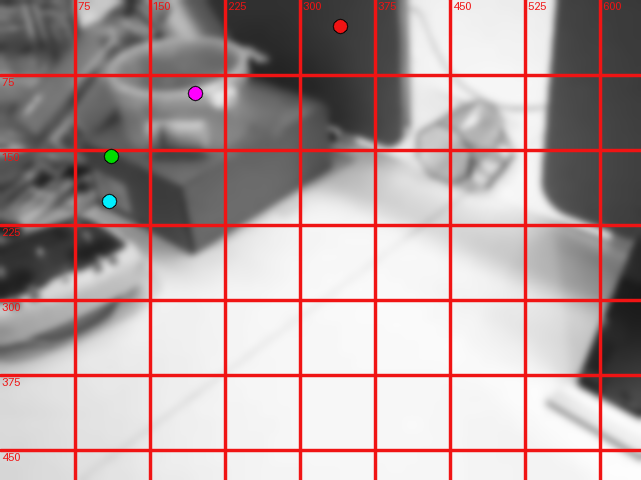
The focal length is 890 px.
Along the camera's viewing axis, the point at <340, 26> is 106.4 cm out.
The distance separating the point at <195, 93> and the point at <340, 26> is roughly 21.3 cm.
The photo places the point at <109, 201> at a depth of 108.8 cm.
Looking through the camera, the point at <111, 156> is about 103.6 cm away.
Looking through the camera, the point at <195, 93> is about 95.6 cm away.
